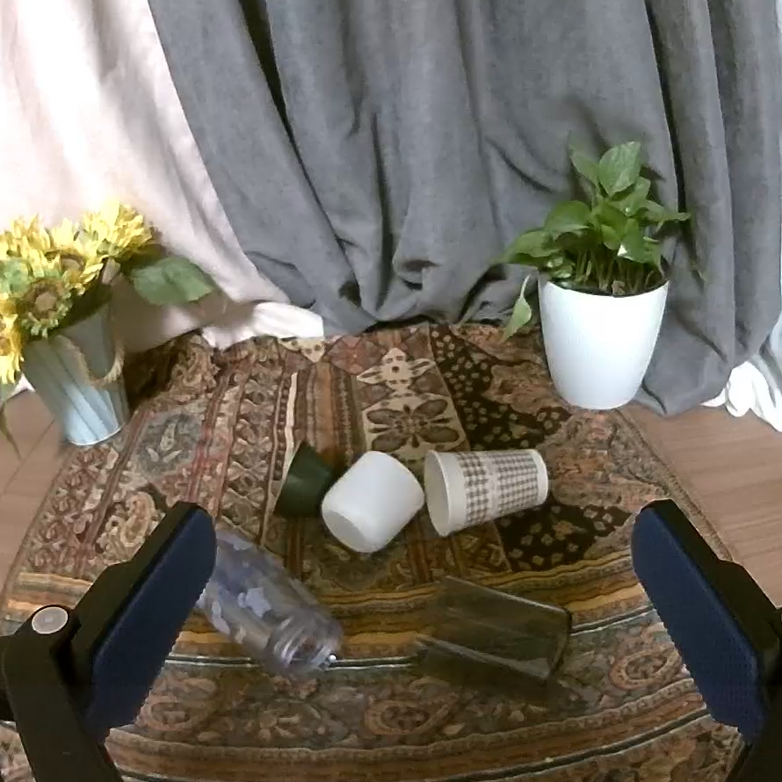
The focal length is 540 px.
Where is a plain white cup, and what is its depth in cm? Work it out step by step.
Location: (378, 494)
Opposite edges: (342, 475), (400, 530)
Span in pixels = √((400 − 342)² + (530 − 475)²) = 80 px
Actual span ≈ 6.5 cm
Distance = focal length × actual span ÷ span in pixels = 540 × 6.5 ÷ 80 = 43.9 cm
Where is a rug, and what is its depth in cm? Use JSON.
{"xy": [363, 775], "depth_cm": 26.4}
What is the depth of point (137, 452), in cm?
55.8
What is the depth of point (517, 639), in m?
0.301
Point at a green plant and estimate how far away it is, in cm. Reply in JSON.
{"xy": [602, 243], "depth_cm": 50.1}
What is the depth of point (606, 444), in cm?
52.8
